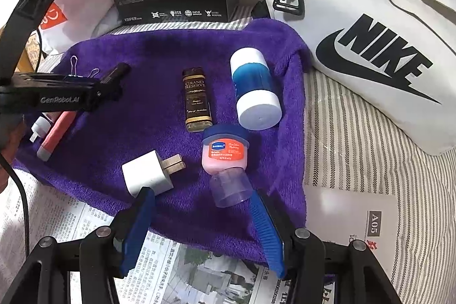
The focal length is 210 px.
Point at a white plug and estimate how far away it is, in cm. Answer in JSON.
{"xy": [149, 177], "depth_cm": 13.4}
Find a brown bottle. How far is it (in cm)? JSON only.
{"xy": [196, 100], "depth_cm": 18.6}
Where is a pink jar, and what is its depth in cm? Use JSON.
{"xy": [224, 153], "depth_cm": 14.4}
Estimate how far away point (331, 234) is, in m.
0.117
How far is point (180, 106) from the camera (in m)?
0.198
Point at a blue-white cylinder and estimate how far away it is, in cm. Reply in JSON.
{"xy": [254, 86], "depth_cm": 15.4}
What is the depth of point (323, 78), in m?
0.201
